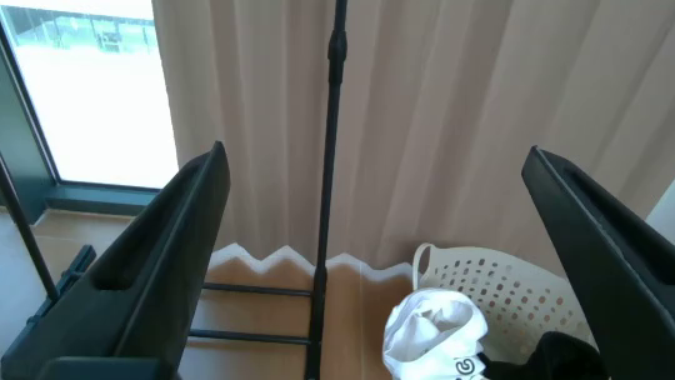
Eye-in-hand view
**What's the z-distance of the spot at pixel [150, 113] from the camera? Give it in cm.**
136.9 centimetres

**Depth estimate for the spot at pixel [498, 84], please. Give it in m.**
0.955 metres

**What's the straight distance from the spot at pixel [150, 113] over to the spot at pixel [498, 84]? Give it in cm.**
109.4 centimetres

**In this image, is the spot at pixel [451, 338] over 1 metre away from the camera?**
Nope

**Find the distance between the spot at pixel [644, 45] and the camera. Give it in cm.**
89.9 centimetres

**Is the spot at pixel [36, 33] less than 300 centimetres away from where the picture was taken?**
Yep

